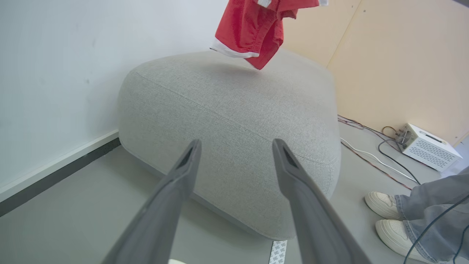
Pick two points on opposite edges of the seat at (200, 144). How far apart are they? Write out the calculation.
Physical size ≈ 55.8 cm
Endpoints: (122, 145), (340, 144)
Apparent size = √((340 − 122)² + (145 − 144)²) = 218 px
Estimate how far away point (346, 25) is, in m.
1.165
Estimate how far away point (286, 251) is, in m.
0.501
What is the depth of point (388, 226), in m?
0.590
